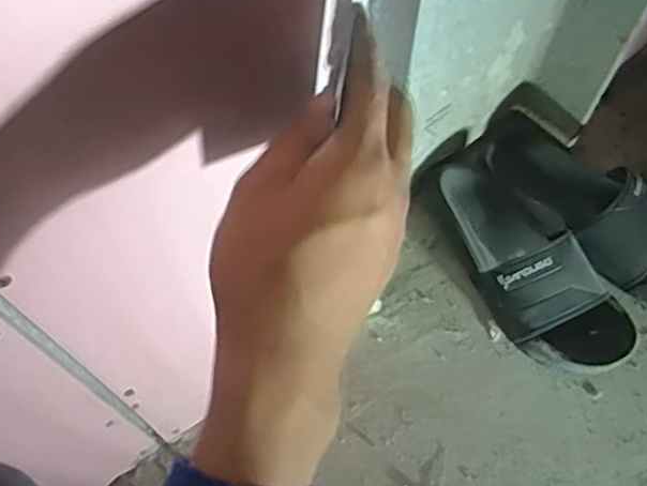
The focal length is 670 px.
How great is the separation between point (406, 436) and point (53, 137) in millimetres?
462

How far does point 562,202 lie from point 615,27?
0.188m

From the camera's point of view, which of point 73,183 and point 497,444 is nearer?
point 73,183

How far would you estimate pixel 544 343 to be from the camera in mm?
651

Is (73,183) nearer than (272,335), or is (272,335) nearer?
(272,335)

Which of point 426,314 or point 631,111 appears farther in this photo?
point 631,111

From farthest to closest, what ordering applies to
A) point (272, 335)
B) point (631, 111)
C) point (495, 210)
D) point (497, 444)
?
point (631, 111)
point (495, 210)
point (497, 444)
point (272, 335)

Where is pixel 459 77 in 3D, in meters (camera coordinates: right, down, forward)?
(0.125, -0.152, 0.617)

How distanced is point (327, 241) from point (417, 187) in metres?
0.524

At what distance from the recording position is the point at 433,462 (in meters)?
0.630

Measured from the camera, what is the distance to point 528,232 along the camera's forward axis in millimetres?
713

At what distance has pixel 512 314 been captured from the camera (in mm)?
661

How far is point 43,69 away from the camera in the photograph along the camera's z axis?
9.63 inches

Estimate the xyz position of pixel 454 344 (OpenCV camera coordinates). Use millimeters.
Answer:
(136, 105, 685)

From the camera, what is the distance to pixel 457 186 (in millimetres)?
742

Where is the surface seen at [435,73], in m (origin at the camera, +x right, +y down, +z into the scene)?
(0.097, -0.146, 0.579)

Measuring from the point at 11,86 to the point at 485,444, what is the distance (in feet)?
1.772

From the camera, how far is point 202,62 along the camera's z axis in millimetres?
320

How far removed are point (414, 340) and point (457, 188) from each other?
0.589ft

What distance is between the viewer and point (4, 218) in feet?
0.981

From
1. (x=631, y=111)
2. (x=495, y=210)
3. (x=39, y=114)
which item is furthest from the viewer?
(x=631, y=111)

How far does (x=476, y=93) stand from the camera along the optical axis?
67.8cm

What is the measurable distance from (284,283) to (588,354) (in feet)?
1.659
